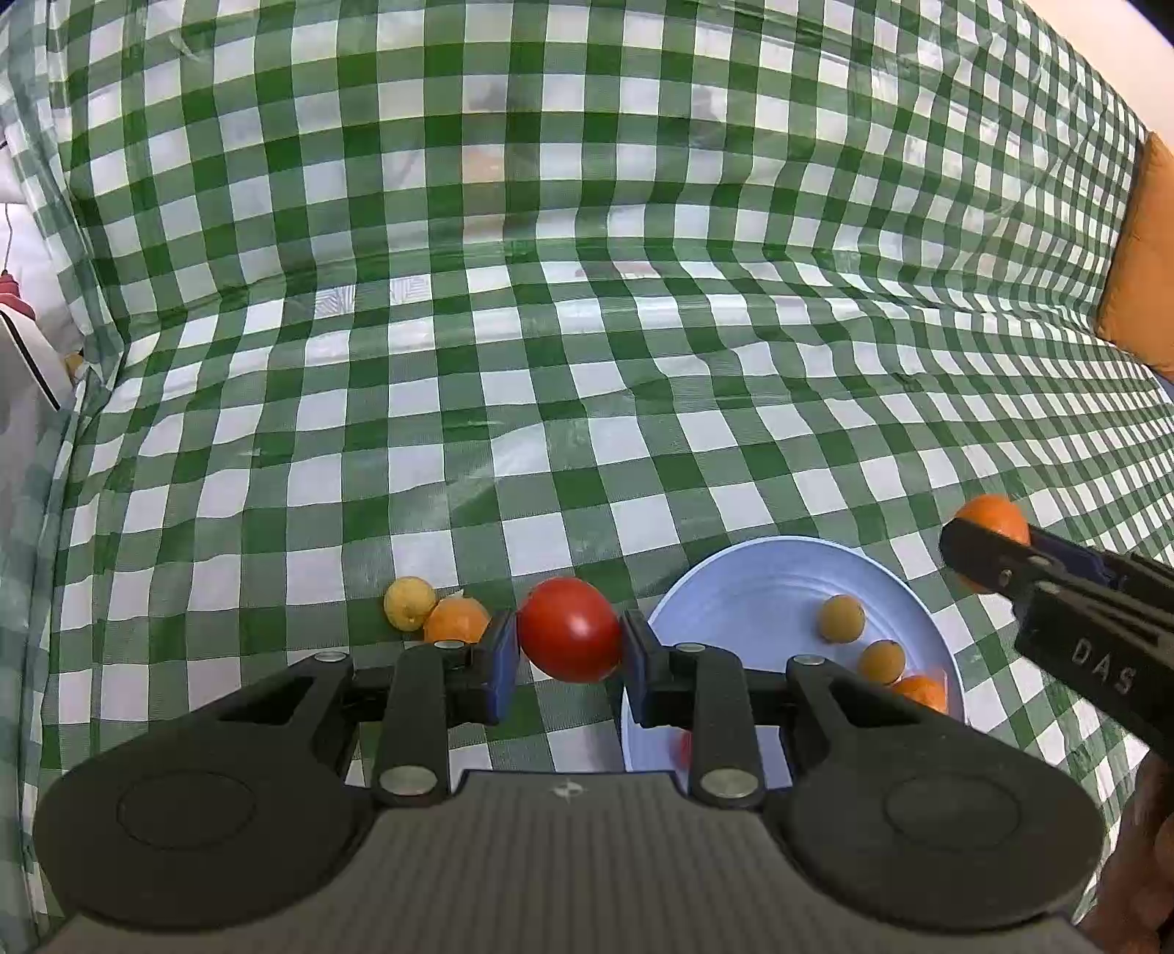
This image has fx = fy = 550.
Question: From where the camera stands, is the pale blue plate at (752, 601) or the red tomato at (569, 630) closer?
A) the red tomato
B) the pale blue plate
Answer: A)

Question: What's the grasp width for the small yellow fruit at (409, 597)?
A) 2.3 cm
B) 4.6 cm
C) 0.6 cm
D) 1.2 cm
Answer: A)

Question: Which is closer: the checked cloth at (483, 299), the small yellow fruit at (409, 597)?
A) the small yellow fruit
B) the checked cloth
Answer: A)

